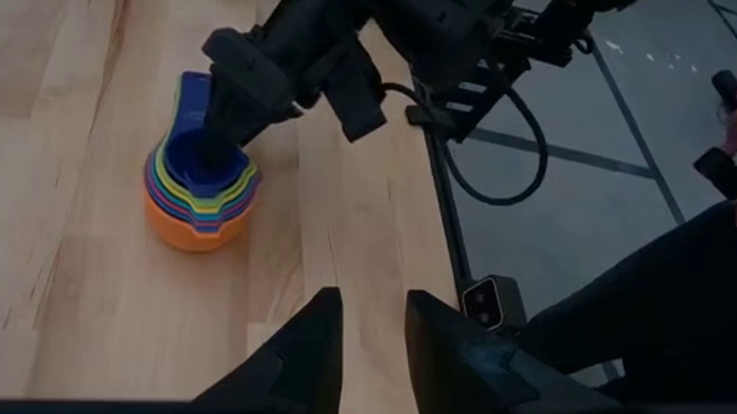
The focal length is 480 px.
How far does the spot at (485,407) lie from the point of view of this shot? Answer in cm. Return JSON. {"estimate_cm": 6.6}
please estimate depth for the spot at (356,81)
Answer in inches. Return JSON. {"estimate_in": 13.4}
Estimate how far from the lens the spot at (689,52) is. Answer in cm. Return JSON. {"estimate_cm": 325.8}
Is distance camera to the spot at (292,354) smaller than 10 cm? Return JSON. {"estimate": true}
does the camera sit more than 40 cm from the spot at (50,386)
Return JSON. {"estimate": false}
